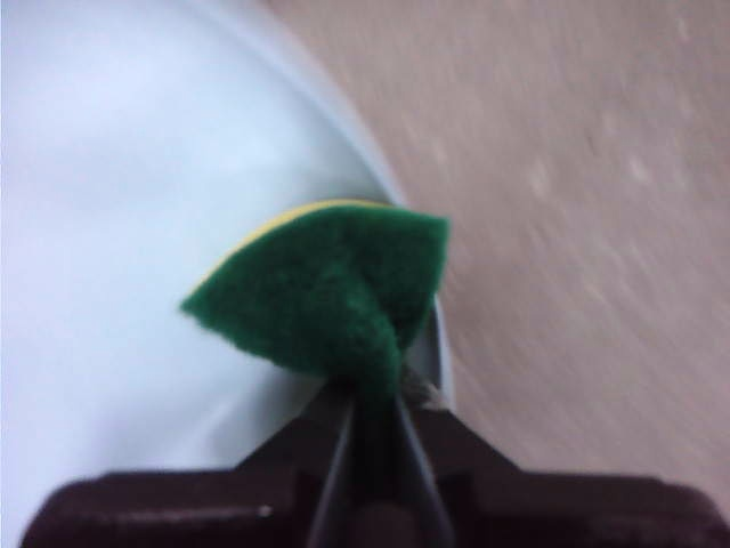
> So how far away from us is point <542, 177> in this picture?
0.354 m.
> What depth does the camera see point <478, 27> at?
0.366 m.
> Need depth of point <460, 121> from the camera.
0.344 m.
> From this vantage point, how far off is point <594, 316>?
0.341 m.
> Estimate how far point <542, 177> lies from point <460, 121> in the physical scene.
0.069 m.
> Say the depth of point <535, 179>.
0.352 m.
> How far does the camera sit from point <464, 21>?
0.363 m.
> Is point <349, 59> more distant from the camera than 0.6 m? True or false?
False.
